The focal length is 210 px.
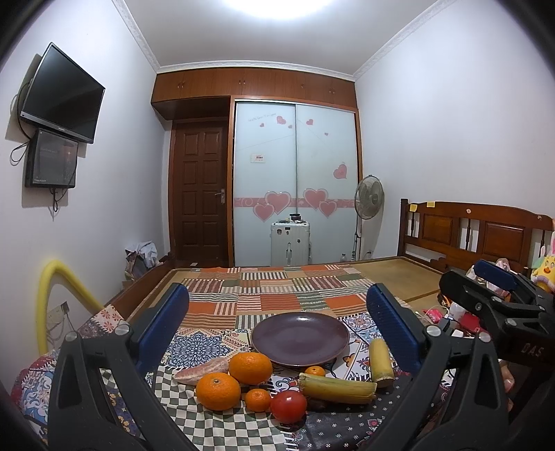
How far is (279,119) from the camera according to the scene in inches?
87.72

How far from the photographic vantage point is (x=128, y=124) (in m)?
1.526

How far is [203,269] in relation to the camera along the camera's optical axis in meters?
1.412

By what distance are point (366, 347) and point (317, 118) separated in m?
2.455

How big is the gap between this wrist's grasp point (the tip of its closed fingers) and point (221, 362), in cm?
27.4

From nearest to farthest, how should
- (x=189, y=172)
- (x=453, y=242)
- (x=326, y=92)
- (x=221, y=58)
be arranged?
(x=453, y=242)
(x=221, y=58)
(x=326, y=92)
(x=189, y=172)

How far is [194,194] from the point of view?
2.736m

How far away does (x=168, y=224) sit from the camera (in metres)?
2.713

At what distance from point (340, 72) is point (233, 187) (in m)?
2.048

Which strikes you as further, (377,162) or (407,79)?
(377,162)

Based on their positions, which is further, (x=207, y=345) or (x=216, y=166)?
(x=216, y=166)

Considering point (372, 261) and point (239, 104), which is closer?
point (372, 261)

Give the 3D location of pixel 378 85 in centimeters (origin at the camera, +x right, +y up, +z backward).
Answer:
(110.7, 151.2, -178.9)

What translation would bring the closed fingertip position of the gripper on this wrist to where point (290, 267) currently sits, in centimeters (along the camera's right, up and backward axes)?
(8.6, -27.9, -136.8)

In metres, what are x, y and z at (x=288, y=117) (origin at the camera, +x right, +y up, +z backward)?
(0.114, 1.223, -2.236)

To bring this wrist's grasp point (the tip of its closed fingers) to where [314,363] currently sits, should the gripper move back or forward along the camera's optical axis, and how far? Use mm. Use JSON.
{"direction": "forward", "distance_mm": 166}

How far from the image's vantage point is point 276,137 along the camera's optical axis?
7.376 ft

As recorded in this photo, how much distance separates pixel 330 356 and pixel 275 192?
2081 millimetres

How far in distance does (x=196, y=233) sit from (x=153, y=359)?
9.600 feet

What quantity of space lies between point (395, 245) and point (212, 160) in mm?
2463

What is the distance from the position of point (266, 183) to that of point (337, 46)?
1.789m

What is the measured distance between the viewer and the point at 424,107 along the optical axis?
124.4 cm

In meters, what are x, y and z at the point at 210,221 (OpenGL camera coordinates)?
(-0.914, 0.024, -2.797)

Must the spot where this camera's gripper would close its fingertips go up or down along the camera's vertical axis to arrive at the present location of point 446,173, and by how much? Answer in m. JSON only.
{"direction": "up", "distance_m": 0.397}

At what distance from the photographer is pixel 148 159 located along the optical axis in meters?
2.140

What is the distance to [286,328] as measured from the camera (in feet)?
1.401

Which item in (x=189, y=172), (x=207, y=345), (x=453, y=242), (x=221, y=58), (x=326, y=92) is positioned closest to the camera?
(x=207, y=345)
